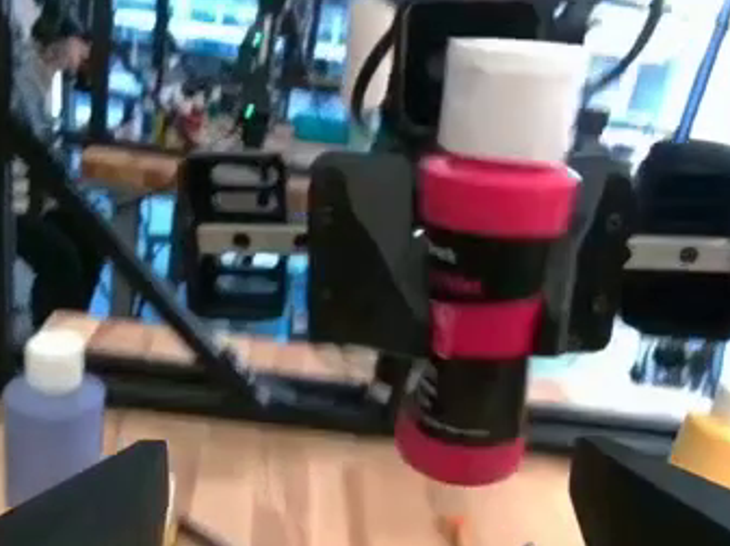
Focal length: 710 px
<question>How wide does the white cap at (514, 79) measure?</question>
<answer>Around 0.025 meters</answer>
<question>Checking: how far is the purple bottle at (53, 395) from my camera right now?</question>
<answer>Around 0.349 meters</answer>
